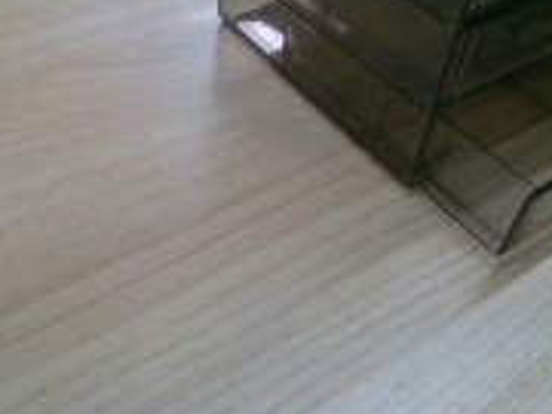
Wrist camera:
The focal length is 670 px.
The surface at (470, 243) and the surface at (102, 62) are 16.9 centimetres apart.
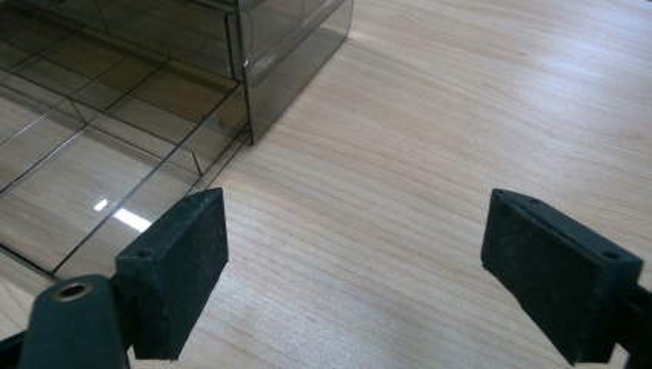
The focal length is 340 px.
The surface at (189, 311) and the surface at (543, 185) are 18.1 centimetres apart.
